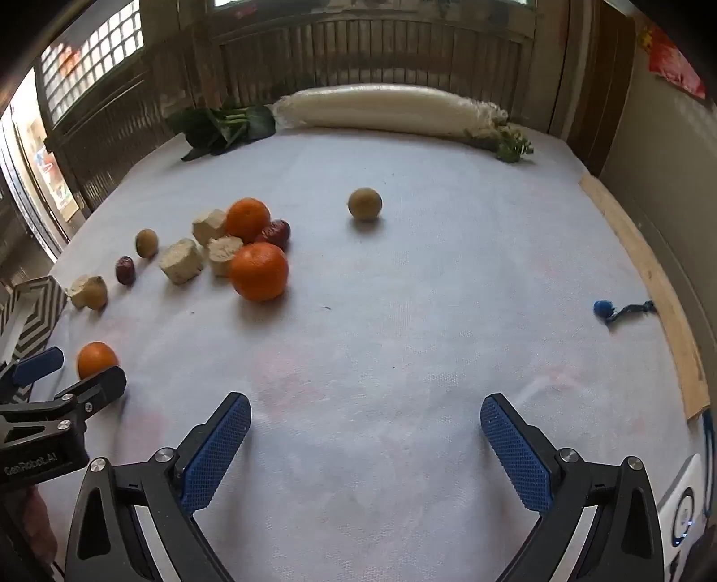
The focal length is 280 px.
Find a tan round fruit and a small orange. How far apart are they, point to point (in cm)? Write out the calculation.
Tan round fruit: at (364, 201), depth ≈ 17.6 cm
Small orange: at (260, 265), depth ≈ 13.4 cm
Difference in the image plane ≈ 7.5 cm
Depth difference = 17.6 − 13.4 = 4.2 cm
Distance = √(difference in the image plane² + depth difference²) = √(7.5² + 4.2²) = 8.6 cm
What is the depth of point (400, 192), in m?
0.211
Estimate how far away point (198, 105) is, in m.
0.410
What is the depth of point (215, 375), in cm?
12.6
